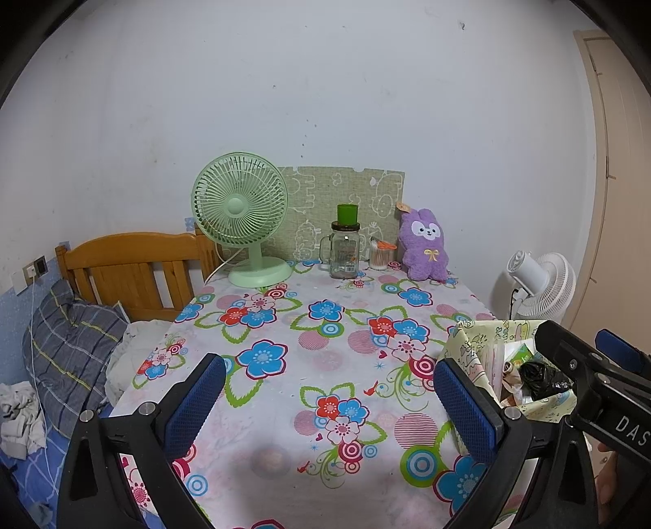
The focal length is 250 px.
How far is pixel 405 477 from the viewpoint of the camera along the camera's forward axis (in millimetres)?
202

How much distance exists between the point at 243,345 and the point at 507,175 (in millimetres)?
953

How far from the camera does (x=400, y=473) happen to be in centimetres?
20.7

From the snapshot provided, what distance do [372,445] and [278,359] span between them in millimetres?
200

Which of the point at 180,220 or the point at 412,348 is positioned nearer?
the point at 412,348

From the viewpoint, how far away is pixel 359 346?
410 millimetres

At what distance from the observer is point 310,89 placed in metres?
0.549

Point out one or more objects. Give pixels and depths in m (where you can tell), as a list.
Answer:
- green desk fan (241, 216): 0.483 m
- cotton swab jar (380, 256): 0.693 m
- pillow (69, 350)
- purple plush toy (424, 245): 0.638 m

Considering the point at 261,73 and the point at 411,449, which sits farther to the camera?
the point at 261,73

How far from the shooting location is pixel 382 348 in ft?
1.332

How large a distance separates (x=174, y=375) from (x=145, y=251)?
0.595 metres

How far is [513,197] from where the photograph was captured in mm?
688

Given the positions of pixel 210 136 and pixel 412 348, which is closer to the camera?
pixel 412 348

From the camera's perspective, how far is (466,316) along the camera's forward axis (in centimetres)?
48.9

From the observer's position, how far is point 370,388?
32.7cm

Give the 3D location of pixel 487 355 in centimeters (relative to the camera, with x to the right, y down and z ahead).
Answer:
(22.0, 9.8, 28.6)

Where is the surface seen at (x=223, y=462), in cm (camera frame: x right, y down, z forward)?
(-11.9, 20.1, 21.2)

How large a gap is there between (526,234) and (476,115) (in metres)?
0.496
